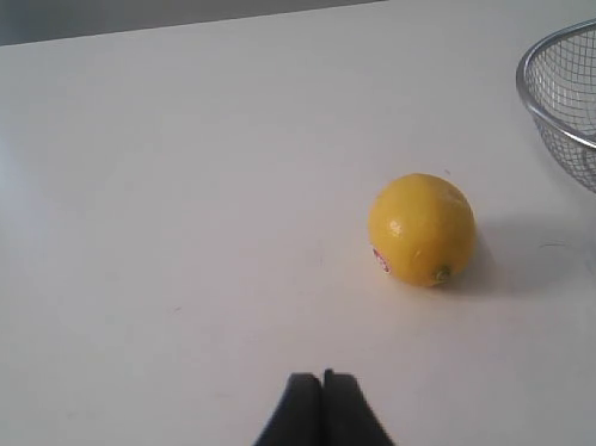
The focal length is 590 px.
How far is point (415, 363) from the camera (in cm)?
28.3
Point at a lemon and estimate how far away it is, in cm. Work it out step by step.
Position in the image: (423, 233)
Edges: (422, 174), (422, 285)
Span in pixels = 285 - 174 = 111 px
Physical span ≈ 5.9 cm
Distance from the camera = focal length × physical span / span in pixels = 590 × 5.9 / 111 = 31.4 cm
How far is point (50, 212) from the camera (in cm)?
40.5
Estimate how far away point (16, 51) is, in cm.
64.7
